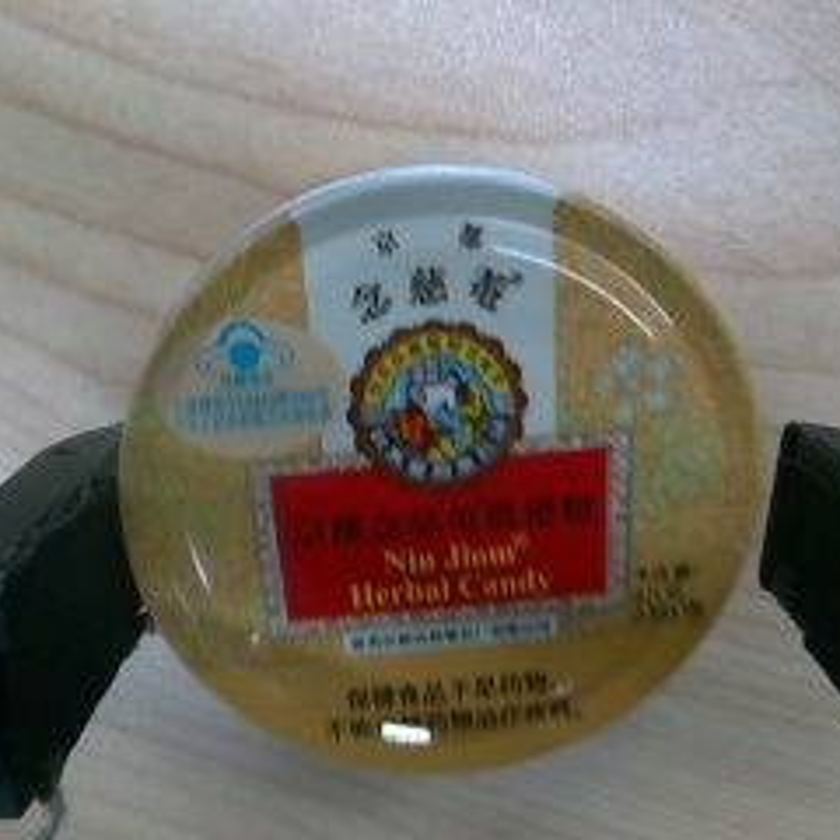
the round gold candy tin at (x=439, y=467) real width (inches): 2.6
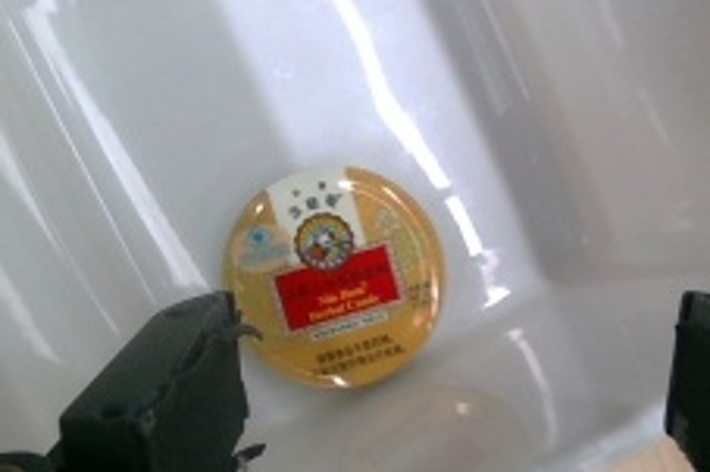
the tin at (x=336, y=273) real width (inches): 2.7
